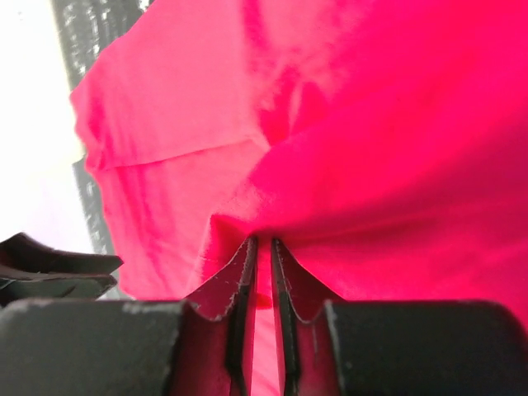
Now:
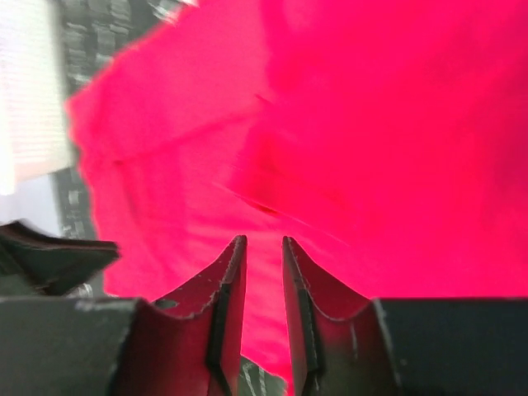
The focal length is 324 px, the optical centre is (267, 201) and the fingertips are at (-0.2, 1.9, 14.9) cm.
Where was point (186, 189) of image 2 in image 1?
[178, 211]
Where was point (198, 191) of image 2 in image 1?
[189, 219]
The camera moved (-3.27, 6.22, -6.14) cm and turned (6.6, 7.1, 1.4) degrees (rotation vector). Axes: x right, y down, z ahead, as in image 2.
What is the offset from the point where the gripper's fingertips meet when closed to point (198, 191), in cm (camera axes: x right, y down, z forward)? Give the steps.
Same point in image 1: (189, 219)
Lens distortion: small
With the camera's turn undone = (189, 219) rotated by (-6.6, -7.1, -1.4) degrees = (144, 261)
Parallax in y = 261 - 191 = 70 px
Pixels from centre = 261 - 201 = 60 px
Depth = (focal length * move down - pixels from centre * move ahead) / parallax = (324 * 6.22 - 60 * (-6.14)) / 70 = (2015.28 - (-368.4)) / 70 = 2383.68 / 70 = 34.1 cm
Right of the camera = (x - centre x) * depth / focal length = (198 - 267) * 34.1 / 324 = -7.3 cm
Down from the camera = (y - centre y) * depth / focal length = (191 - 201) * 34.1 / 324 = -1.1 cm
Offset = (right, down, depth) - fingertips = (-7.3, -1.1, 34.1) - (-0.2, 1.9, 14.9) = (-7.1, -3.0, 19.2) cm
Is that point where the fingertips would close? no
